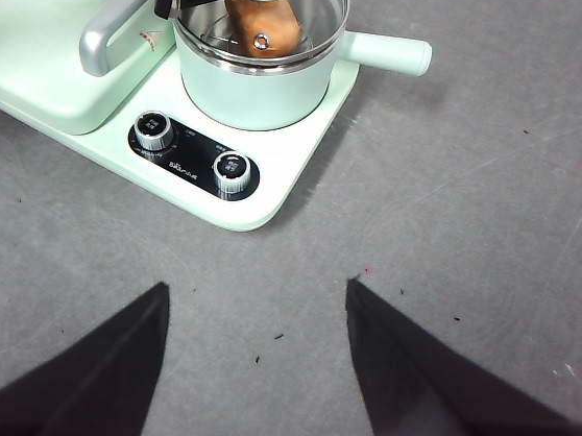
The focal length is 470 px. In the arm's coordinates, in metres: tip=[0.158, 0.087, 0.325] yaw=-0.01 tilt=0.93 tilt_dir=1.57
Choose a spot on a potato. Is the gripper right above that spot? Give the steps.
Potato: pixel (261, 25)
Where the gripper would land: (258, 423)
Gap right in the image ≈ 0.000 m
Gap up in the image ≈ 0.298 m
Image right, in the arm's axes = (cos(yaw), sin(yaw)) = (cos(-0.01), sin(-0.01)) = (1.000, -0.010)
Image up, in the arm's axes = (-sin(yaw), cos(yaw)) = (0.010, 1.000)
Move = gap right * image right + gap up * image up = 0.000 * (1.000, -0.010) + 0.298 * (0.010, 1.000) = (0.003, 0.298) m
Target = tip + move = (0.158, 0.087) + (0.003, 0.298) = (0.161, 0.385) m
Length of the move = sqrt(0.003^2 + 0.298^2) = 0.298 m
Lined up (within 0.02 m)? 0.298 >= 0.02, so no
